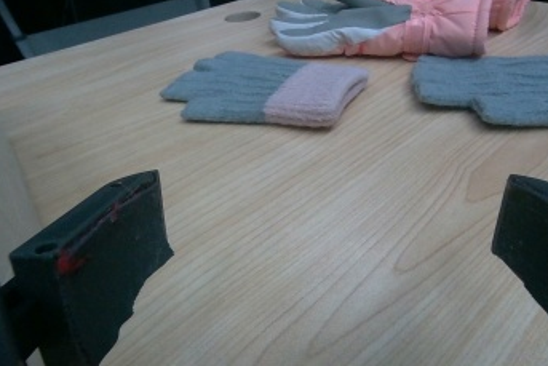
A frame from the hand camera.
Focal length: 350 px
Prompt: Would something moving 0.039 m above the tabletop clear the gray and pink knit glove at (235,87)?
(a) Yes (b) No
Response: a

